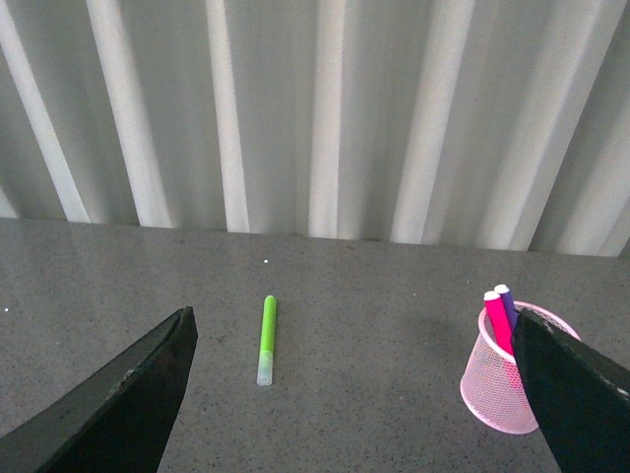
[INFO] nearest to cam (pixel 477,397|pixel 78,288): pixel 477,397
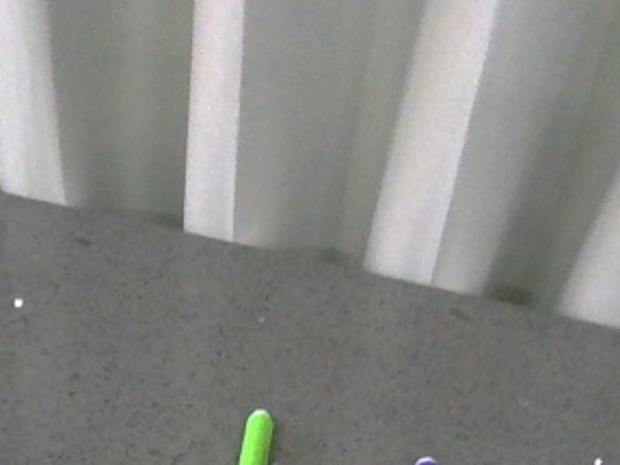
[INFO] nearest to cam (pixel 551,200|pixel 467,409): pixel 467,409
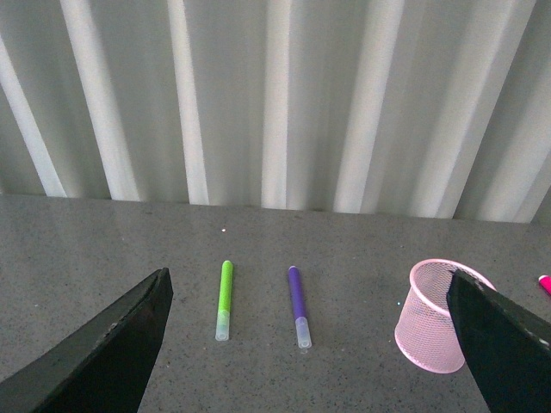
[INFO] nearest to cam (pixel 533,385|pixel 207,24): pixel 533,385
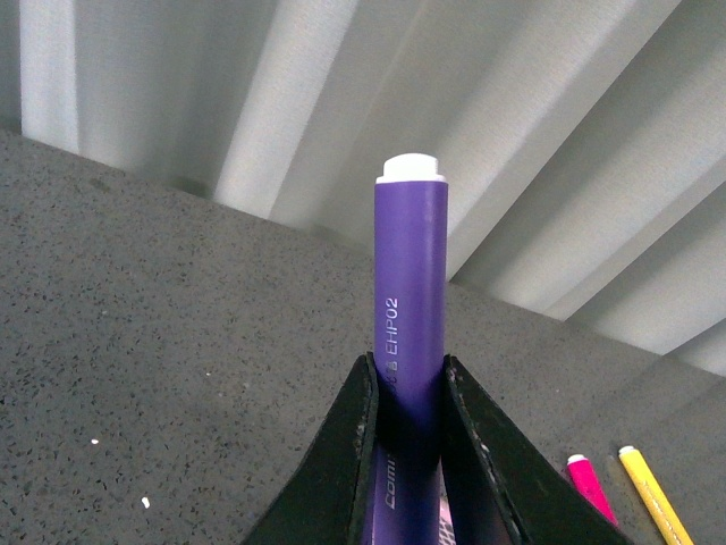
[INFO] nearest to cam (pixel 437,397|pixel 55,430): pixel 437,397
